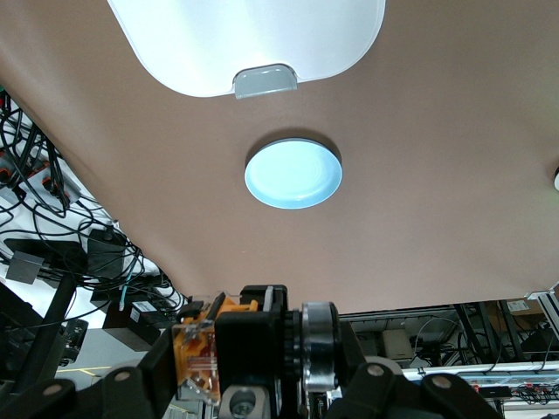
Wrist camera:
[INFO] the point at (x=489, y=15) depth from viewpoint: 44 cm
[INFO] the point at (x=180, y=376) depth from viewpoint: 14 cm
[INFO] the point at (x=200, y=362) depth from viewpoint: 13 cm
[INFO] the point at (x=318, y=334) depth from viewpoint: 13 cm
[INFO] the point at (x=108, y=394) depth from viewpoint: 10 cm
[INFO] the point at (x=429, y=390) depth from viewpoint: 10 cm
